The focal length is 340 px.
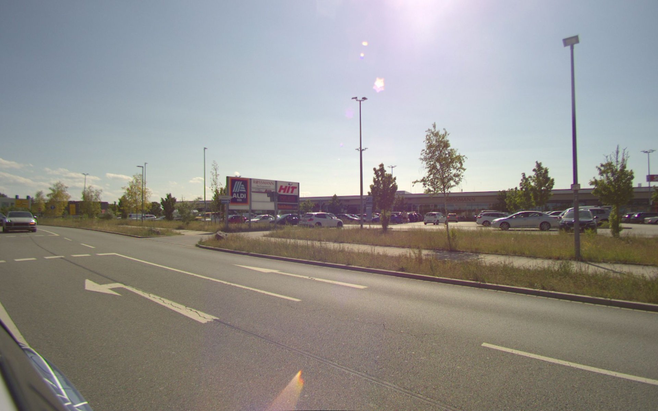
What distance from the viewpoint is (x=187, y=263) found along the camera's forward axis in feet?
36.1

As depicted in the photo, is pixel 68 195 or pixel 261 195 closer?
pixel 261 195

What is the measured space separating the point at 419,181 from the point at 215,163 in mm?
23445

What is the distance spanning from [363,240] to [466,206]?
228 feet

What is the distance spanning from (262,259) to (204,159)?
128ft

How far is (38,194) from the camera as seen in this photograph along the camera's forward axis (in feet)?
240

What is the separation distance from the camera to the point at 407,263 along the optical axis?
33.2 feet

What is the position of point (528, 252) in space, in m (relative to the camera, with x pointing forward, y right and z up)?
(12.04, 7.20, -1.66)

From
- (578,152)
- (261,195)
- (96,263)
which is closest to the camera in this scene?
(96,263)

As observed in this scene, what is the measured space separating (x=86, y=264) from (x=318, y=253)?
6993 millimetres

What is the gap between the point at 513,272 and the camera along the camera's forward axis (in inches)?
359

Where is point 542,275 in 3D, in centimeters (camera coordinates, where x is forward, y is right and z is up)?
(839, 536, -169)

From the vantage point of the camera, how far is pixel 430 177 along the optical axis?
52.5 feet

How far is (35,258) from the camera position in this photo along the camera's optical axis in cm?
1144

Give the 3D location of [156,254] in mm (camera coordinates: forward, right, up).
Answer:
(12993, -6348, -1874)

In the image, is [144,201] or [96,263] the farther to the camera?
[144,201]

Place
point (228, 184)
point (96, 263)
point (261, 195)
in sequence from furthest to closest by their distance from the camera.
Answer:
1. point (261, 195)
2. point (228, 184)
3. point (96, 263)

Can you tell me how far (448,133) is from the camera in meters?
15.7

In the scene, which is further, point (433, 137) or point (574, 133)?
point (433, 137)

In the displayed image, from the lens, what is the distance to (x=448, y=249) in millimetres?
14036

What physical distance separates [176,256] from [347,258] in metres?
6.35

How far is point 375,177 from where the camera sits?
83.7 feet

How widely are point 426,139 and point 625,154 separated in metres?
9.51
